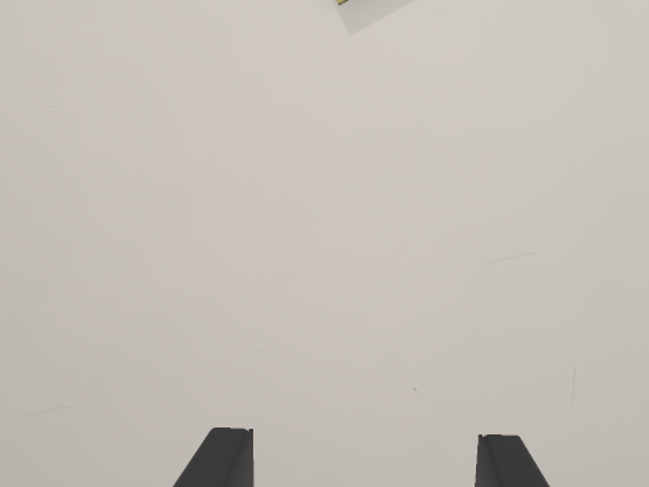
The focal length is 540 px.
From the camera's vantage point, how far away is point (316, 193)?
213mm

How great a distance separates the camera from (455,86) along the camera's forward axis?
19.7 centimetres

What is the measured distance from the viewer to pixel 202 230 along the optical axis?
0.22 meters

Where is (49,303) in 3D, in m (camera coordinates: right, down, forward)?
(-0.115, 0.025, 0.238)

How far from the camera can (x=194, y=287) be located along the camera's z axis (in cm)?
22.9

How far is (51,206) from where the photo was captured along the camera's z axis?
0.23 m

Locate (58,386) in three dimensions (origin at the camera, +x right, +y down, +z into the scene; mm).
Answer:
(-115, 62, 247)

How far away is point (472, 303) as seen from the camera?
217mm

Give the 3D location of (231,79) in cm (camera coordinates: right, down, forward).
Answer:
(-3.5, -6.3, 20.7)

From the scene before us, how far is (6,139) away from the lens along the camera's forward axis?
222mm

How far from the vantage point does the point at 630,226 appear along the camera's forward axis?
0.20m

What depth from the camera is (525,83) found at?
0.19 metres

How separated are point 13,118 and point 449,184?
6.80 inches

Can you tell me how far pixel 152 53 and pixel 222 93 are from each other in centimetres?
3.0
